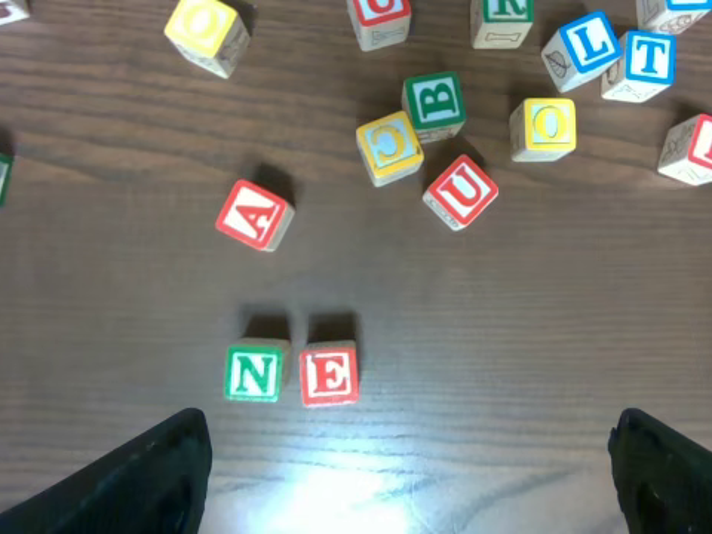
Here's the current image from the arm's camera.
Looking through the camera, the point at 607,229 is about 0.291 m away.
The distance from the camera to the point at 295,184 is 0.296 m.
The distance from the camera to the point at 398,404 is 0.294 m.
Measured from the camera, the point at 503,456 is 0.291 m away.
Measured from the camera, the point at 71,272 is 0.299 m away.
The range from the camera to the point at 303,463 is 0.295 m.
